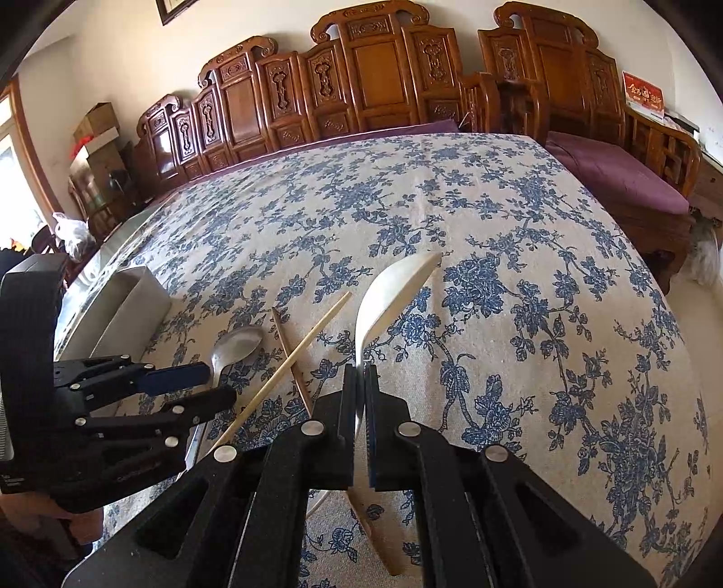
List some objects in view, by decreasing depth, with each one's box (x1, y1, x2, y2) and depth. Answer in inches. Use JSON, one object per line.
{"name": "purple seat cushion", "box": [183, 119, 461, 187], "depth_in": 33.8}
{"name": "carved wooden sofa", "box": [133, 0, 547, 195], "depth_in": 33.2}
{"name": "light wooden chopstick", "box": [271, 307, 313, 417], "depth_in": 7.0}
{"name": "light wooden chopstick", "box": [209, 292, 351, 453], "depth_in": 6.0}
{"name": "brown wooden chopstick", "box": [271, 307, 401, 576], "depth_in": 4.5}

